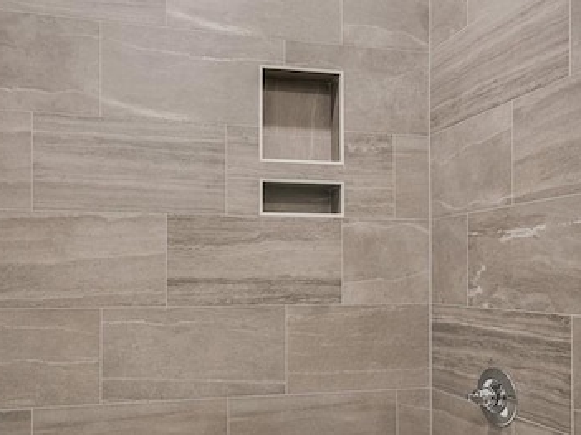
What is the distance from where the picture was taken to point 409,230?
2089 millimetres

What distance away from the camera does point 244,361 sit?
1882 millimetres

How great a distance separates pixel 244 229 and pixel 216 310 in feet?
0.91

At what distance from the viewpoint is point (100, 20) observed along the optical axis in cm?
184

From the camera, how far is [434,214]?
82.3 inches

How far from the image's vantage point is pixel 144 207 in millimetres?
1828

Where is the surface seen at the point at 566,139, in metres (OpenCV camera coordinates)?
(0.67, -0.18, 1.50)

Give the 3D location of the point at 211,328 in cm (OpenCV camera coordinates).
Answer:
(-26, 36, 186)

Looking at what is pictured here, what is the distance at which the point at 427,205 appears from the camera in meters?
2.12

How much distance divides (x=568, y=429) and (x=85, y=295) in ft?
4.49

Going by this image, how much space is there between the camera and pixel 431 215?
211cm

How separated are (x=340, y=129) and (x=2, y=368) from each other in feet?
4.32

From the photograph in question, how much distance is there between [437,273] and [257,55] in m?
0.95

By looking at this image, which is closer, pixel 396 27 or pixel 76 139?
pixel 76 139

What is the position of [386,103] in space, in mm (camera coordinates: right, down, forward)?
(328, -390, 2104)

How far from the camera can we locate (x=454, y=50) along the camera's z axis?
6.61 ft

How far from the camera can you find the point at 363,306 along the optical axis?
2.02 m

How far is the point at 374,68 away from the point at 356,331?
0.91 metres

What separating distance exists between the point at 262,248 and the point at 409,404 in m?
0.76

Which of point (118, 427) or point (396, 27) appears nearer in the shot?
point (118, 427)
